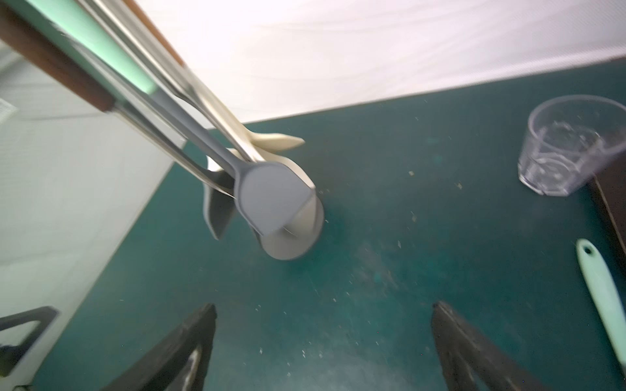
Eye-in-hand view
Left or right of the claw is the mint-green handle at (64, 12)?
left
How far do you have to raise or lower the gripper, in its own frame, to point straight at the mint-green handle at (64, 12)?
up: 12.1 cm
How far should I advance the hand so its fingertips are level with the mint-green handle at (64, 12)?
~11.6 cm
